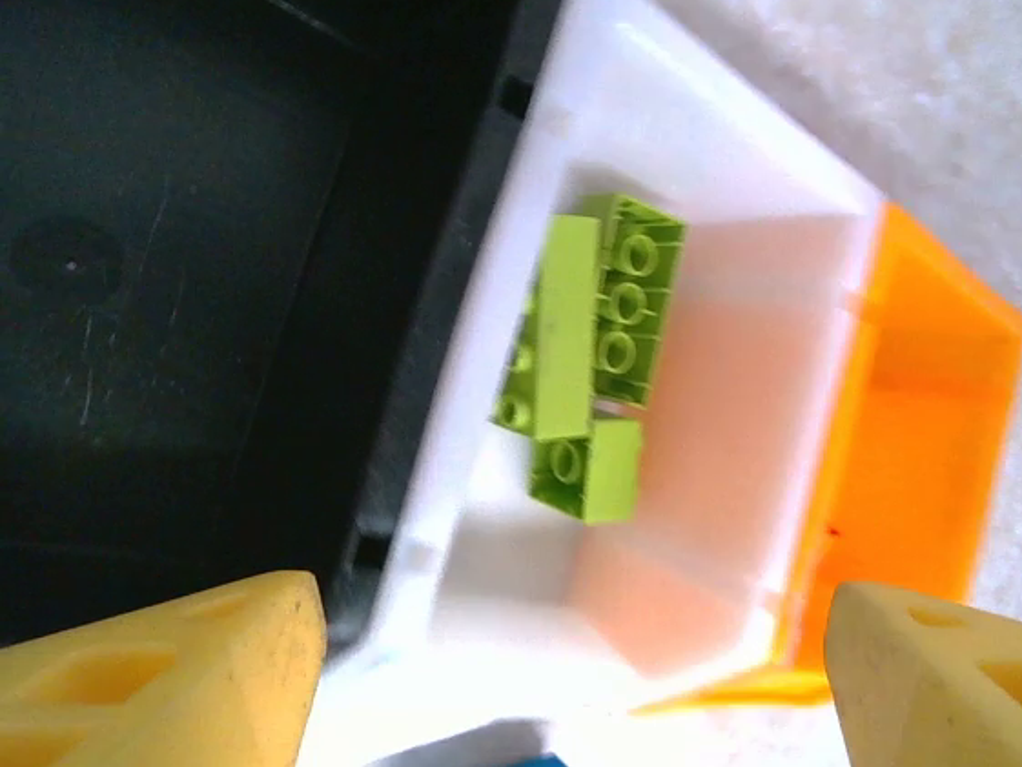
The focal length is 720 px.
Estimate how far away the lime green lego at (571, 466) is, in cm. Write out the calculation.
True span ≈ 3.4 cm
Edge pixels: (535, 463), (636, 474)
Apparent span = sqrt((636 - 535)^2 + (474 - 463)^2) = 102 px
Distance = focal length * true span / apparent span = 720 * 3.4 / 102 = 24.0 cm
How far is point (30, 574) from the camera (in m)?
0.16
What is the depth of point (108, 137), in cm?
16.3
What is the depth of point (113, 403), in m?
0.17
